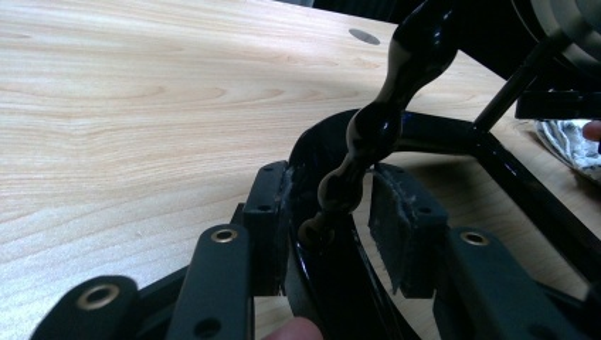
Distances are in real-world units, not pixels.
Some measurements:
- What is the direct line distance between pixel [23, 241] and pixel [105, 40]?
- 178 millimetres
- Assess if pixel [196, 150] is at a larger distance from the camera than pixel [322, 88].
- no
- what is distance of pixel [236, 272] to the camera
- 58 millimetres
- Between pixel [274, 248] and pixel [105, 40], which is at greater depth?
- pixel [105, 40]
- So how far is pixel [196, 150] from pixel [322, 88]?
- 149 millimetres
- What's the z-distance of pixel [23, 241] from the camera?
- 116 millimetres
